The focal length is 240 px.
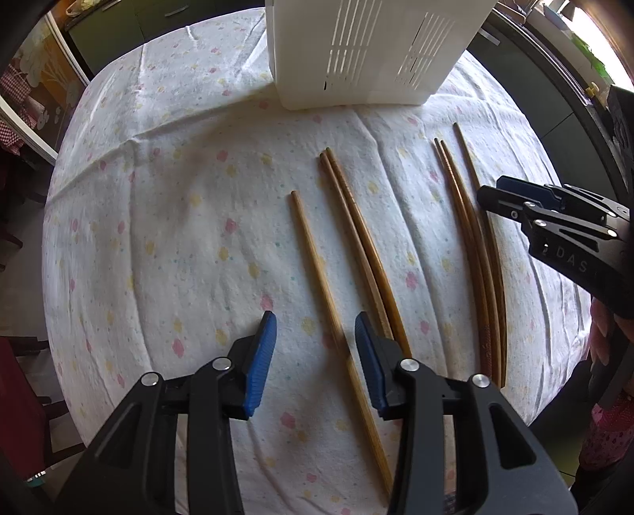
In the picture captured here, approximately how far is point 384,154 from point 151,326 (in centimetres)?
18.8

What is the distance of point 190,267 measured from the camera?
128mm

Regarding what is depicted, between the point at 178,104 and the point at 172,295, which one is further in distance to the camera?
the point at 178,104

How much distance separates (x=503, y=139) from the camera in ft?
0.588

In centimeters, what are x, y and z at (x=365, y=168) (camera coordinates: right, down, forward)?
(3.3, -5.9, 14.9)

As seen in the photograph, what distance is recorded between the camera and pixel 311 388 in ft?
0.400

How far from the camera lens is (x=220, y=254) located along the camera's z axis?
13.1 centimetres

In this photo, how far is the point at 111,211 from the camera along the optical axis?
0.422ft

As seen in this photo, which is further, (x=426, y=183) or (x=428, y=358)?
(x=426, y=183)

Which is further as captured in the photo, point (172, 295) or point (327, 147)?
point (327, 147)

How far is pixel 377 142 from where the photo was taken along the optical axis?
15.5cm

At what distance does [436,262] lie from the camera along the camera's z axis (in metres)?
0.142

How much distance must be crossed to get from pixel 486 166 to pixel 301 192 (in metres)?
0.166

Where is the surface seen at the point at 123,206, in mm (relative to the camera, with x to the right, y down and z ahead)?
(-136, -37, 130)

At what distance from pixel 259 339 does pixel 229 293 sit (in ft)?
0.135

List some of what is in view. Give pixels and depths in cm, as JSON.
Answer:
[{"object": "white slotted utensil holder", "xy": [356, 59], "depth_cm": 11.4}, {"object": "flowered tablecloth", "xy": [158, 206], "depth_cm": 13.3}]

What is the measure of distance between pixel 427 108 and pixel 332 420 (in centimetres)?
24.9

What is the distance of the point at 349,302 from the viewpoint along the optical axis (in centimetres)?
13.3
